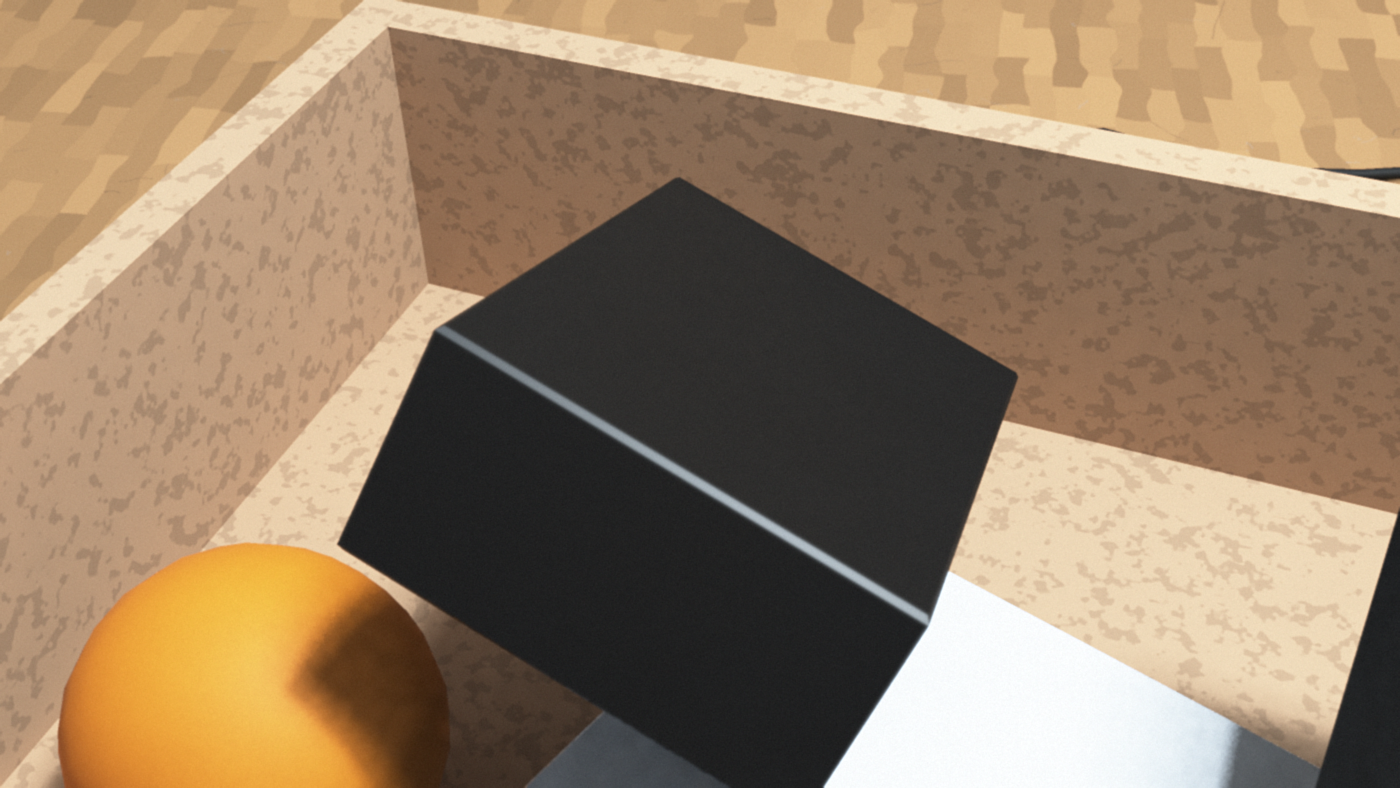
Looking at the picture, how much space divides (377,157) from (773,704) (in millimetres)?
212

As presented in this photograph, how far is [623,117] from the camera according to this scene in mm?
366

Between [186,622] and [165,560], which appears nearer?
[186,622]

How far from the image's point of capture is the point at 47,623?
12.21 inches

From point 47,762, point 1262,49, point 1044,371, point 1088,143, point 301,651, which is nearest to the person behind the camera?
point 301,651

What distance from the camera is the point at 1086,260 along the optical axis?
0.344m

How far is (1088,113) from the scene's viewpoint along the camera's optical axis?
1.580 ft

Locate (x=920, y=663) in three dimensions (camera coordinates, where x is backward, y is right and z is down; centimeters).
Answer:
(-27.5, 3.6, 4.4)

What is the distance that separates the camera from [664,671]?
21.6 centimetres

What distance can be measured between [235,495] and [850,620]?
0.194m

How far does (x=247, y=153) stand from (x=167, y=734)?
0.436ft

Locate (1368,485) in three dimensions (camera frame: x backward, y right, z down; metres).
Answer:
(-0.352, 0.140, 0.019)

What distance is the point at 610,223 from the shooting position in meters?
0.268

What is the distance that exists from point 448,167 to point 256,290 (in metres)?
0.064

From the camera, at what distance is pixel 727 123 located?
35.6 centimetres

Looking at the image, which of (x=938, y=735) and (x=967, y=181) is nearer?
(x=938, y=735)

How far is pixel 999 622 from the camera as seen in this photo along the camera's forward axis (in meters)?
0.282
